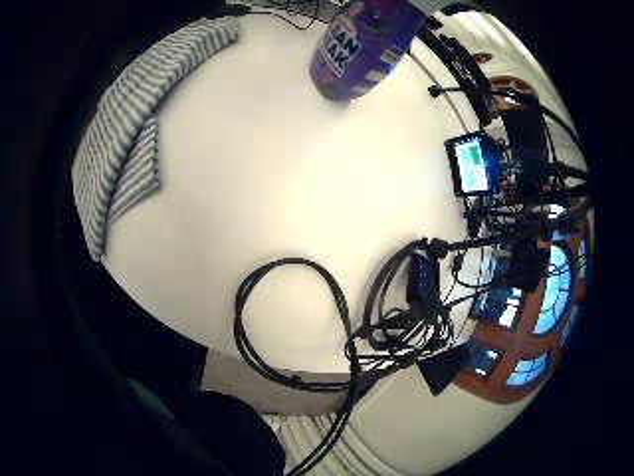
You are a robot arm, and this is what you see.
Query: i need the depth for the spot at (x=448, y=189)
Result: Around 0.243 metres
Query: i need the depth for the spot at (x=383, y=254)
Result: Around 0.176 metres
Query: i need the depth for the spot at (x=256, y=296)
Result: Around 0.124 metres
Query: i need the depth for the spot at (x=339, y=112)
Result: Around 0.146 metres
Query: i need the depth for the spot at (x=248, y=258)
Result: Around 0.120 metres
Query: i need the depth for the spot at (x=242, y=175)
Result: Around 0.114 metres
